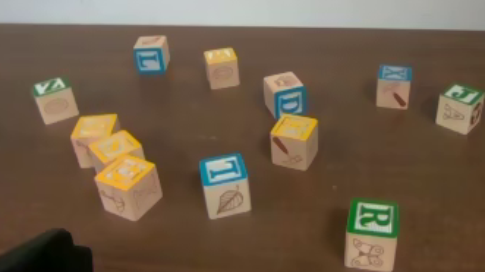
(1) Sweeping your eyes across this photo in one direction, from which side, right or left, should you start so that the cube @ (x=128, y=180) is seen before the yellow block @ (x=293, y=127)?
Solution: left
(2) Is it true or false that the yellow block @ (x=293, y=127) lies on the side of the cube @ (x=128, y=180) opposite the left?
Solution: true
